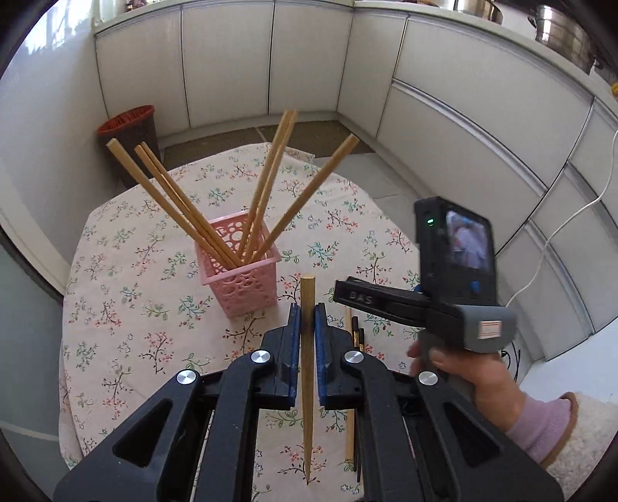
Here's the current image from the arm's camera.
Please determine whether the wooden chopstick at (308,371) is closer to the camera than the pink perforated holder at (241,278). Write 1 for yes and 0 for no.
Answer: 1
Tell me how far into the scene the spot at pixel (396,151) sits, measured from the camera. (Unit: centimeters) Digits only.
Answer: 91.7
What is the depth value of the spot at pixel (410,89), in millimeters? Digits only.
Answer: 697
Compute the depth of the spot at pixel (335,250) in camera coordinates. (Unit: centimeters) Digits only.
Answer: 36.2
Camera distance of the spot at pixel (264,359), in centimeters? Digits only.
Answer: 7.7
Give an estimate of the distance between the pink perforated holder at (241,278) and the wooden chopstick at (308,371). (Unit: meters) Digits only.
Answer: 0.119
